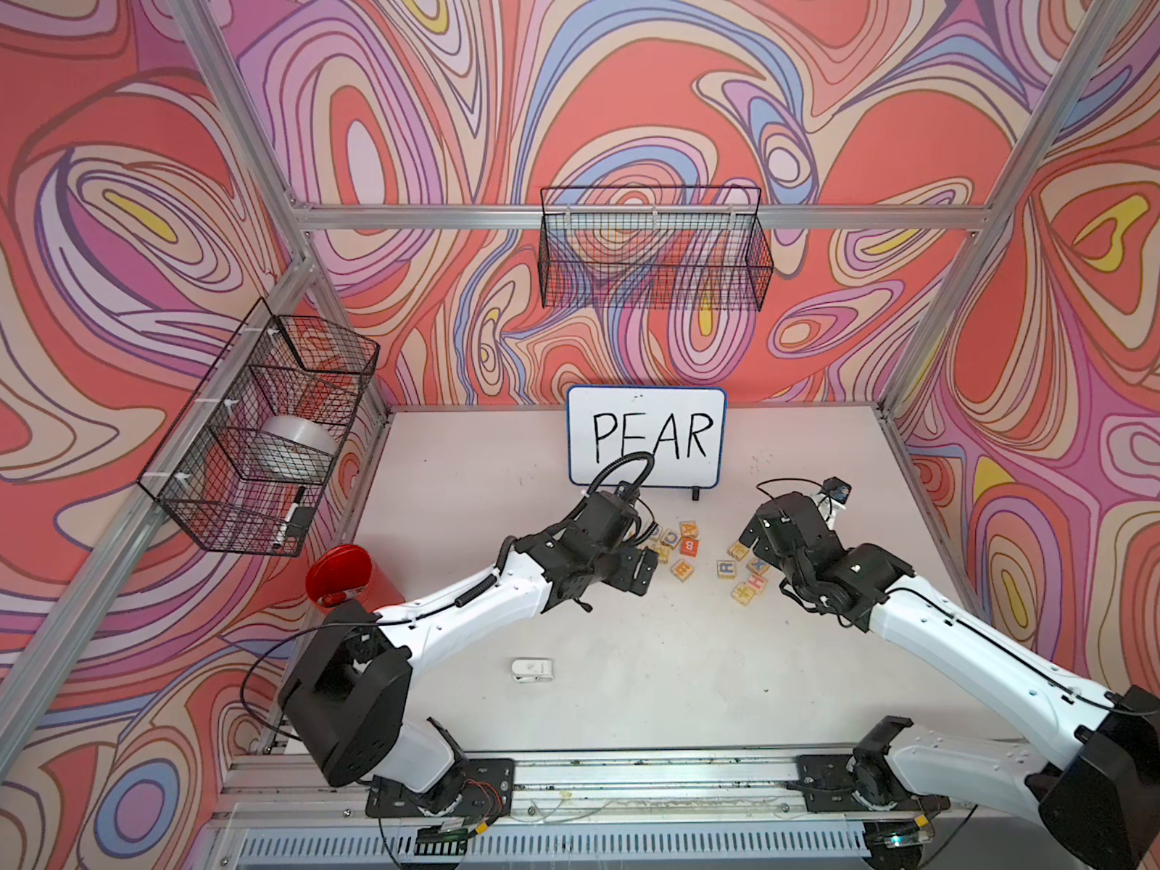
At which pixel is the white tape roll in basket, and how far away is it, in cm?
(309, 449), 71.4 cm
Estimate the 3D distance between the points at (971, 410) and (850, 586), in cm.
64.5
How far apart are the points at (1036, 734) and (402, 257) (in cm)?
109.8
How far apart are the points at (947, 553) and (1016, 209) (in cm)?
62.1
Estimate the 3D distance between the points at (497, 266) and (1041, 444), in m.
0.961
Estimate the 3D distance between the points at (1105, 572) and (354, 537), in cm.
119.7
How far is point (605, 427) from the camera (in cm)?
101.8
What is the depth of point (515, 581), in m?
0.557
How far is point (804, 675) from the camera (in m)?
0.857
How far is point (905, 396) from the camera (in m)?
1.217
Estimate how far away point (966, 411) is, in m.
0.997
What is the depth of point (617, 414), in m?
1.004
